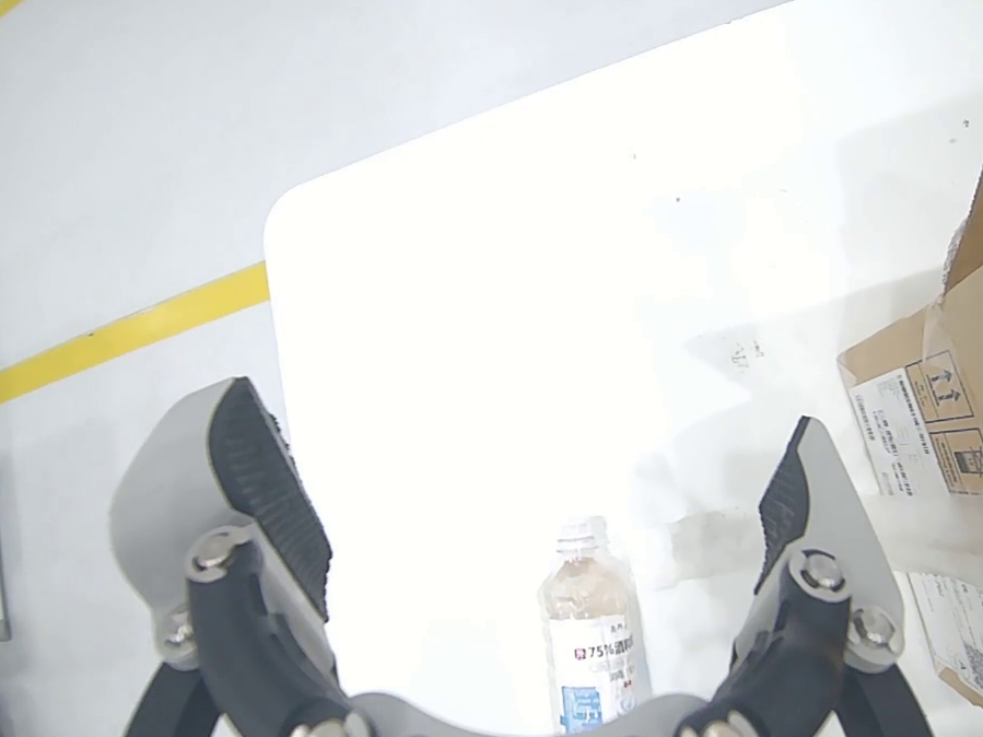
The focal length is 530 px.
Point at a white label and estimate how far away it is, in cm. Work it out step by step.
Pixel: (595, 657)
Opposite edges: (553, 676), (638, 670)
Span in pixels = √((638 − 553)² + (676 − 670)²) = 85 px
True span ≈ 5.8 cm
Depth = focal length × true span / span in pixels = 530 × 5.8 / 85 = 36.2 cm
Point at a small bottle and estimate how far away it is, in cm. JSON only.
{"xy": [585, 601], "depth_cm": 36.0}
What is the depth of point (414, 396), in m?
0.463
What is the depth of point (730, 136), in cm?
42.2
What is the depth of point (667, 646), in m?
0.393
